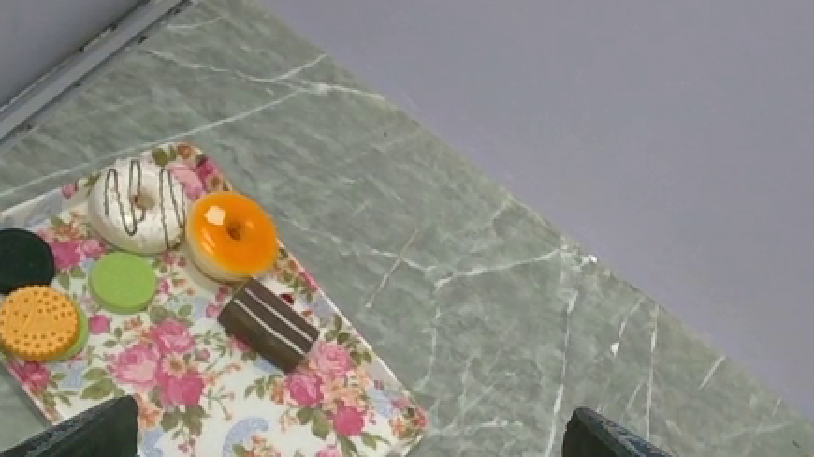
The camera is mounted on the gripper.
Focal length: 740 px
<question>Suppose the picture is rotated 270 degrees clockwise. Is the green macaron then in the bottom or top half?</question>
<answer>bottom</answer>
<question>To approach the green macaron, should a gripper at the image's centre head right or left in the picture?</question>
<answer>left</answer>
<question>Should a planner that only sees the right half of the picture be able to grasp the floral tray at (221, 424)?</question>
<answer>no</answer>
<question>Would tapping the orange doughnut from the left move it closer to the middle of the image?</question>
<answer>yes</answer>
